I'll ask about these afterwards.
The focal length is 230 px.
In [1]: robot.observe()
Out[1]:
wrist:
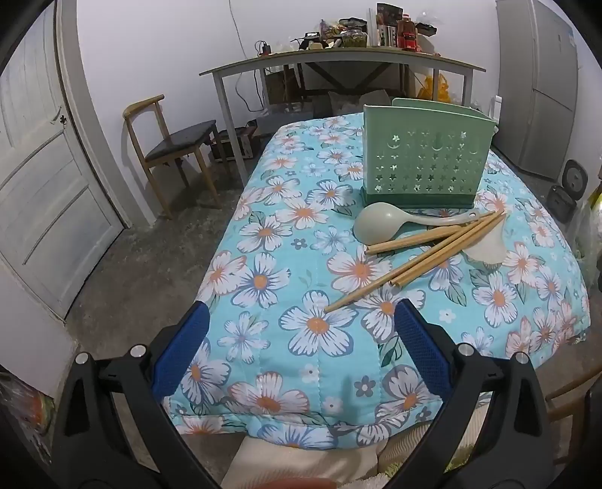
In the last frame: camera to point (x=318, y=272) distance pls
Its depth is about 0.238 meters.

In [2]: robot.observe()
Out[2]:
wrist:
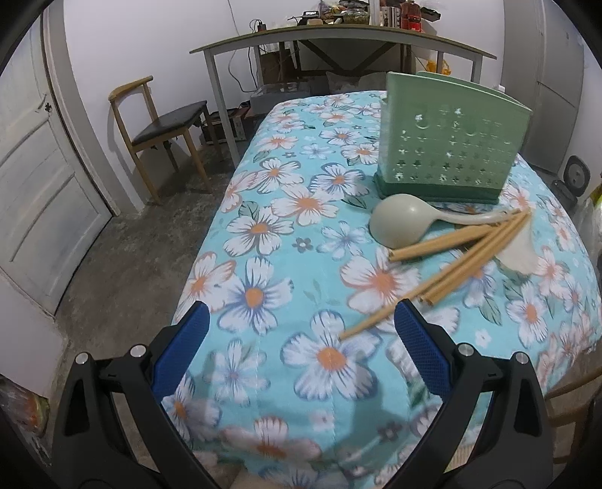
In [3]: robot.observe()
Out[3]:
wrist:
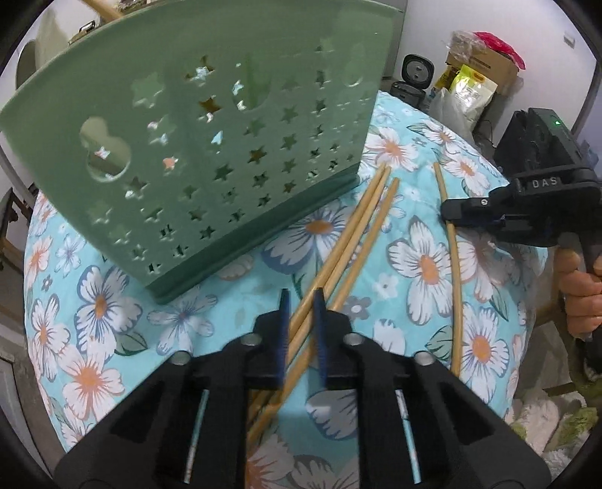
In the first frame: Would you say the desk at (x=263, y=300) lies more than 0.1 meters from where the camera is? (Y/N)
Y.

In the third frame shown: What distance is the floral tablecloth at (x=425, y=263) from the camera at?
The depth is 0.142 meters.

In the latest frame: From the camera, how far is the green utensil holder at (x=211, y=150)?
The depth is 0.083 meters.

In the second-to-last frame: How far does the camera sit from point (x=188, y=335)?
The camera is 0.086 meters from point (x=188, y=335).

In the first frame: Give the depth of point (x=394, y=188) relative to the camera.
Approximately 0.287 meters.

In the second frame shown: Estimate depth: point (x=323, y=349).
Around 0.147 meters.

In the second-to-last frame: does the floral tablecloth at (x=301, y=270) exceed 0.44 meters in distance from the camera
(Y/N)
N.

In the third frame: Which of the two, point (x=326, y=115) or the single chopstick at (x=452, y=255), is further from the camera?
The single chopstick at (x=452, y=255) is further away.

